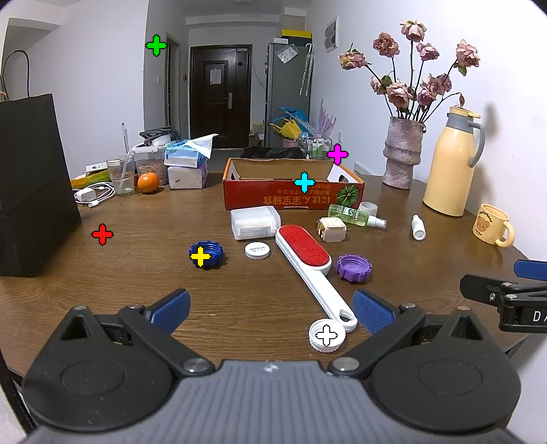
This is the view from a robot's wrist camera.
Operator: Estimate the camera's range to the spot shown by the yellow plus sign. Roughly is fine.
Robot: It's roughly 395 mm from the lens.
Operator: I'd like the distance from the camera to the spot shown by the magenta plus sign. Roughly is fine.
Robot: Depth: 2094 mm.
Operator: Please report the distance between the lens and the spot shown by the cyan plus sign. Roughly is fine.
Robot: 549 mm.
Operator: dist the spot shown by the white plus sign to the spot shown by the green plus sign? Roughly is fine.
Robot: About 3498 mm apart.
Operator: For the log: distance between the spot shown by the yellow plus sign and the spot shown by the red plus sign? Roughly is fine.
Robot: That's roughly 247 mm.
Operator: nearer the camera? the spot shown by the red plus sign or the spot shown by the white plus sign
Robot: That would be the spot shown by the white plus sign.
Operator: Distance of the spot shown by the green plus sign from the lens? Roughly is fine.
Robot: The depth is 2332 mm.
